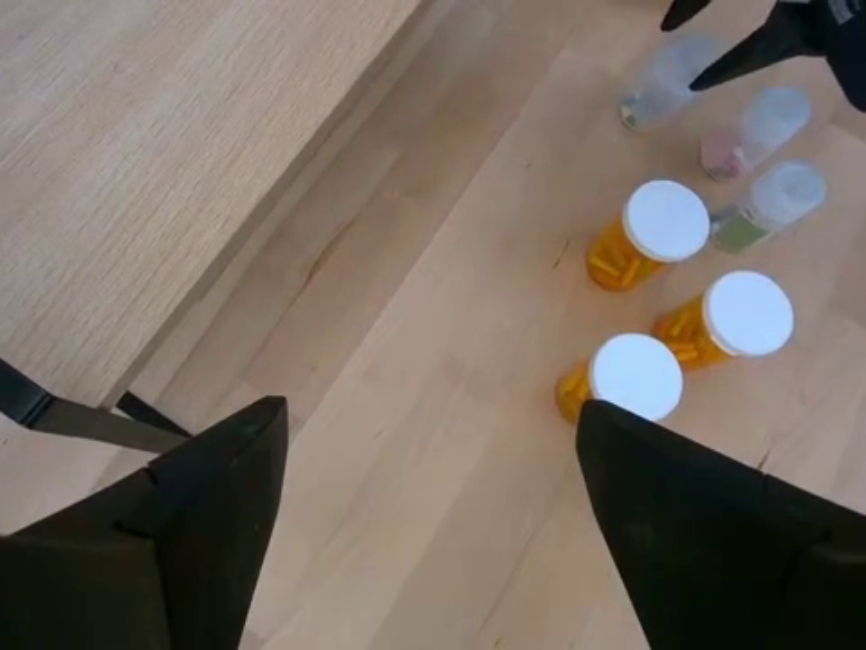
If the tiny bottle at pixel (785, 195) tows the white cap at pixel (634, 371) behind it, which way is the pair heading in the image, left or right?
right
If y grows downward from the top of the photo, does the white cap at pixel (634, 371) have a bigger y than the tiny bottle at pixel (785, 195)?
yes
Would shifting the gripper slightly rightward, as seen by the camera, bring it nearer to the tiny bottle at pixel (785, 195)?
yes
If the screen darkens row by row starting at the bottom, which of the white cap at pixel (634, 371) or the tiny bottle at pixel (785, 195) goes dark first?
the white cap
